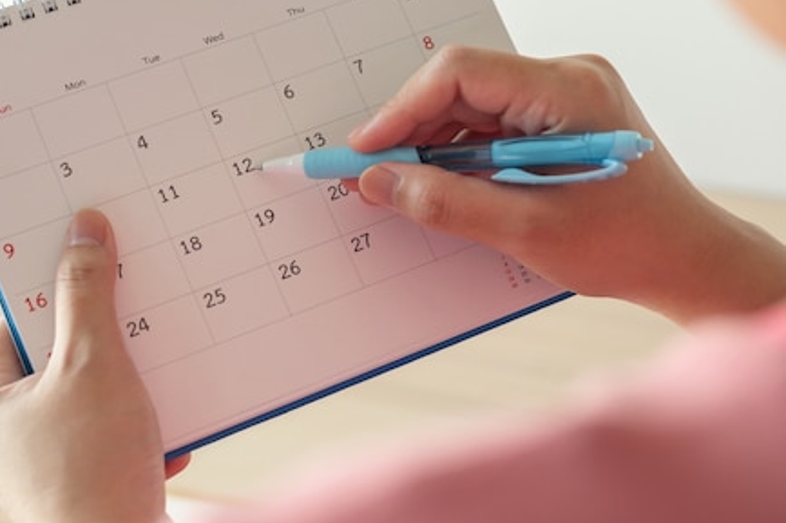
longest extent of the pen clip seen at (560,178): 5 cm
longest extent of the blue pen seen at (484,156): 14 cm
camera depth of the pen clip seen at (560,178): 75 cm
measured depth of the blue pen seen at (484,156): 77 cm
